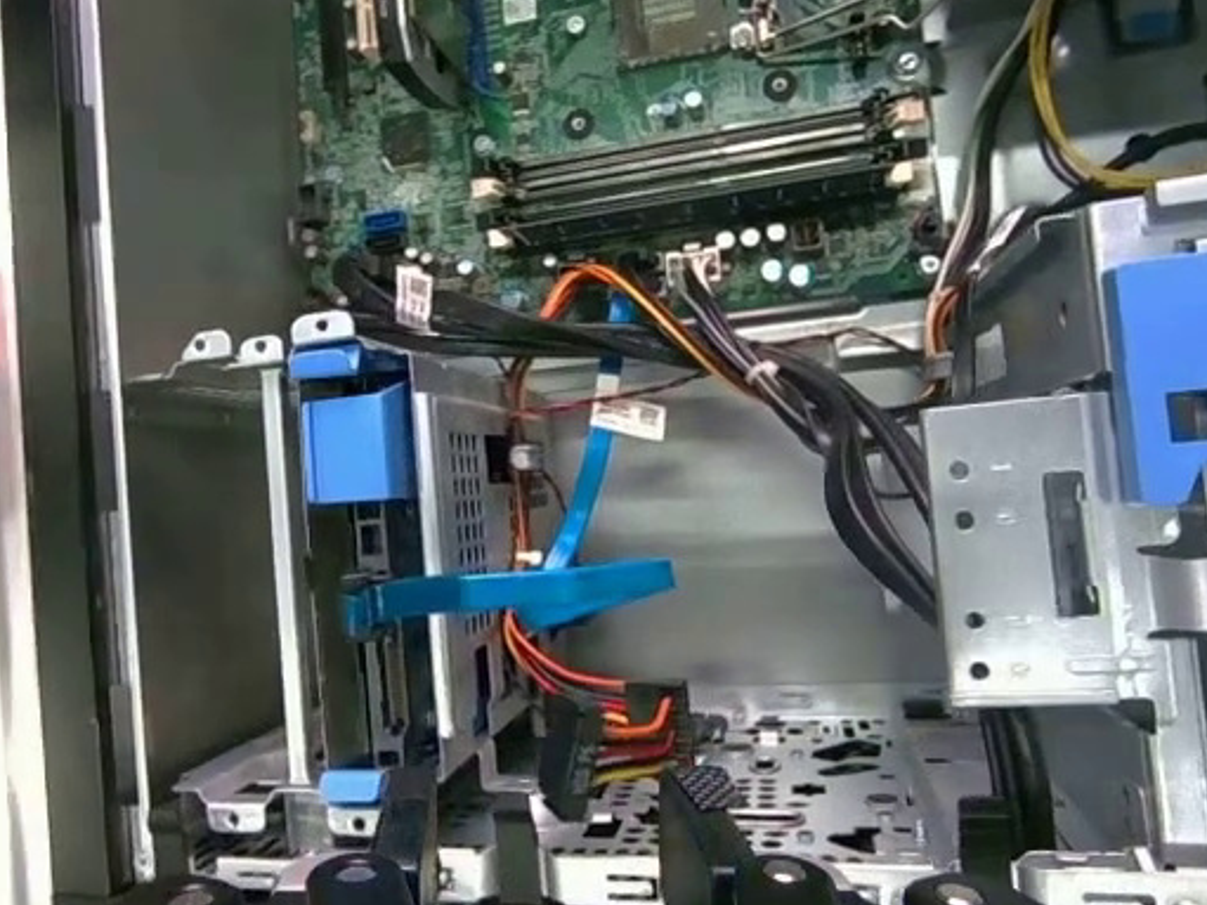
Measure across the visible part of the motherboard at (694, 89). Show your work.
Actual size ≈ 24.9 cm
Edges: (301, 89), (927, 89)
Size in the image = 927 - 301 = 626 px
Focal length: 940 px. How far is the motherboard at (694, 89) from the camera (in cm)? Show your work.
Depth = focal length · actual size / size in the image = 940 · 24.9 / 626 = 37.4 cm
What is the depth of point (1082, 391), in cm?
19.2
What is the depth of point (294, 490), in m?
0.25
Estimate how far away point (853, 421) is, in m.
0.26
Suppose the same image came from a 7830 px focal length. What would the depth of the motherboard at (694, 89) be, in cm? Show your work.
Depth = focal length · actual size / size in the image = 7830 · 24.9 / 626 = 311.4 cm
